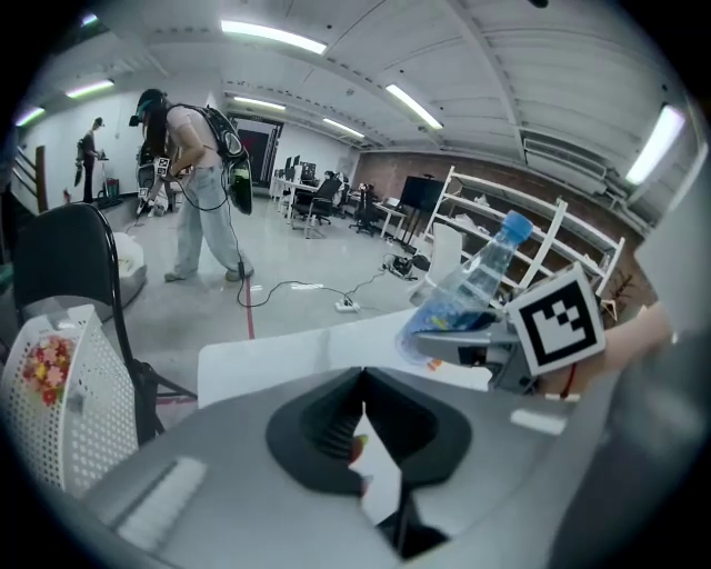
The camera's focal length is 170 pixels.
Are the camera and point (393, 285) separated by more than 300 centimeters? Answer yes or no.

no

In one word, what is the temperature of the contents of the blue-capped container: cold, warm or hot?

Unknown; a photo can't show it.

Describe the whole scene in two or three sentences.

A wide, fisheye view shows a bright indoor workspace with a pale floor, strip lights on the ceiling, desks, chairs and white shelving. In the foreground, a gripper with a black-and-white square marker holds a clear container with a blue cap, near a white perforated basket. Further back, a person wearing a headset and a backpack stands with a device in hand, and another person is in the distance.

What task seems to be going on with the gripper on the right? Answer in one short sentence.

It seems to be picking up or moving a plastic bottle.

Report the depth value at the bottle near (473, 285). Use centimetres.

17

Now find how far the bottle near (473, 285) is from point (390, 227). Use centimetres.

465

